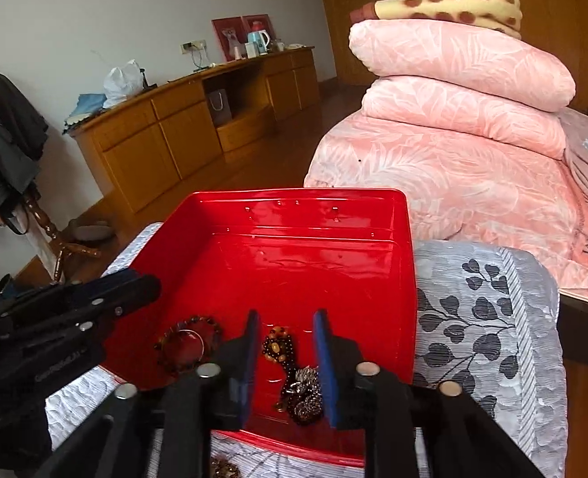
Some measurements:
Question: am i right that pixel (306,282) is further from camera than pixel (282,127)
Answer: no

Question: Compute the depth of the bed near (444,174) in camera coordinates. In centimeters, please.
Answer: roughly 52.0 centimeters

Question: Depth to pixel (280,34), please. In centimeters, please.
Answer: roughly 243.9 centimeters

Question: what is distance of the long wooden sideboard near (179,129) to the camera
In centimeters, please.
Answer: roughly 147.5 centimeters

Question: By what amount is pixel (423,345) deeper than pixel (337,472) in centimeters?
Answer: roughly 6.1 centimeters

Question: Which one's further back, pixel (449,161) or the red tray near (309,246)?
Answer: pixel (449,161)

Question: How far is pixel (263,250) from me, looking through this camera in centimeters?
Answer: roughly 31.9 centimeters

